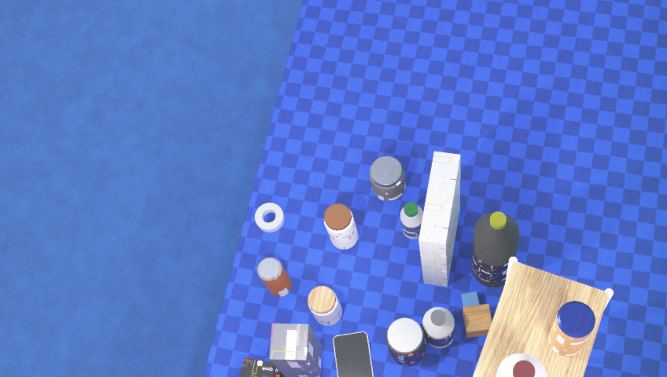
The depth at the jar at (340, 226) is 1.9 metres.
The segment joining the box at (440, 218) and point (79, 375) has a length of 1.6 metres.
Ranking point (398, 374) and point (512, 333) by depth, the farther comes out as point (398, 374).
Point (148, 234) lies at roughly 3.0 metres from the camera.
The estimated depth of the cube at (477, 320) from the camera is 1.9 metres.
